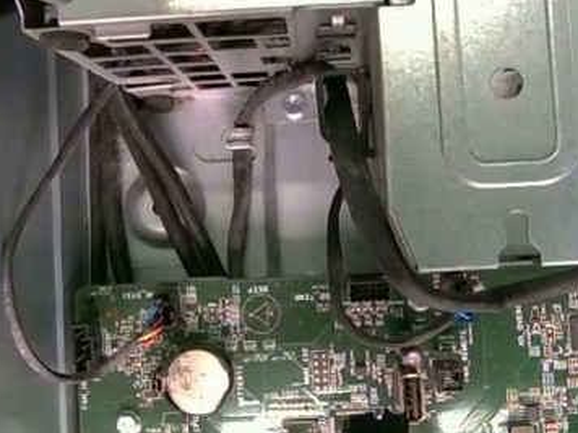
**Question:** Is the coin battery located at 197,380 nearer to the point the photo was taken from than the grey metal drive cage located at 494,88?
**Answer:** no

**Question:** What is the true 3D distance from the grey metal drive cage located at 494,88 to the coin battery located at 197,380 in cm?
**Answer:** 12.9

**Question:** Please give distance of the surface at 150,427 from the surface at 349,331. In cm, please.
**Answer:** 7.0

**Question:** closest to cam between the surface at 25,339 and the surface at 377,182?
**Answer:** surface at 377,182

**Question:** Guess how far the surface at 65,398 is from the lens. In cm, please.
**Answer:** 20.4

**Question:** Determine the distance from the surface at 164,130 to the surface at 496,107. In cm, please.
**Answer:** 13.2

